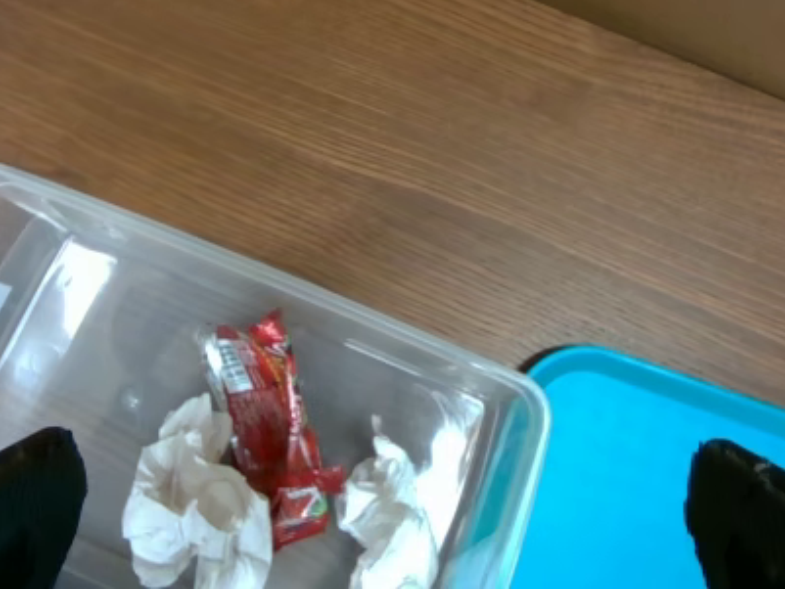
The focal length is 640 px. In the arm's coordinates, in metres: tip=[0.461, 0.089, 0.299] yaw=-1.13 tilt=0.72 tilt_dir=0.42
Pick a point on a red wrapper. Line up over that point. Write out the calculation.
Red wrapper: pixel (273, 433)
Where the gripper would land: (372, 422)
Gap right in the picture ≈ -0.056 m
Gap up in the picture ≈ -0.006 m
Picture right, in the arm's axes = (cos(yaw), sin(yaw)) = (cos(-1.13), sin(-1.13)) = (0.427, -0.904)
Picture up, in the arm's axes = (-sin(yaw), cos(yaw)) = (0.904, 0.427)
Move = gap right × picture right + gap up × picture up = -0.056 × (0.427, -0.904) + (-0.006) × (0.904, 0.427) = (-0.029, 0.048) m
Goal = tip + move = (0.461, 0.089) + (-0.029, 0.048) = (0.432, 0.137) m
Length of the move = √((-0.029)² + 0.048²) = 0.056 m
Lined up to begin with (within 0.02 m)? 0.056 ≥ 0.02, so no
